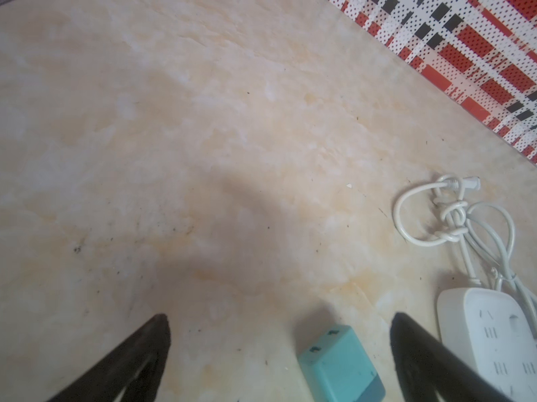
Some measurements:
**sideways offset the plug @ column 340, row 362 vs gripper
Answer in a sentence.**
To be in line with the plug @ column 340, row 362, the fingertips should slide 4.0 centimetres right.

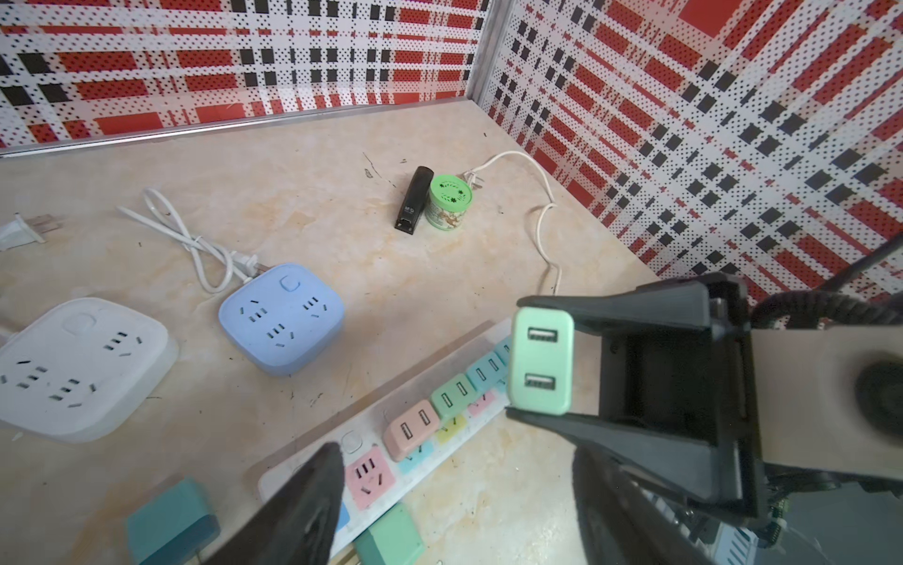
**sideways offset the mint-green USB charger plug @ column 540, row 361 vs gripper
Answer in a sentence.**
To be in line with the mint-green USB charger plug @ column 540, row 361, the fingertips should slide 3.5 centimetres right.

